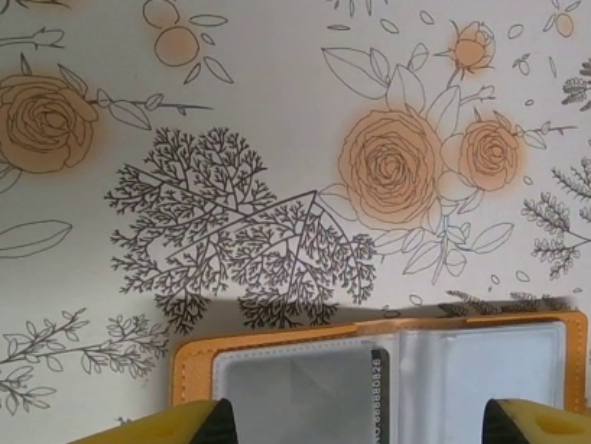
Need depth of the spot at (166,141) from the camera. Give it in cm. Looks like 16.6cm.
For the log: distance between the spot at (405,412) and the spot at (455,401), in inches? Around 0.8in, point to point.
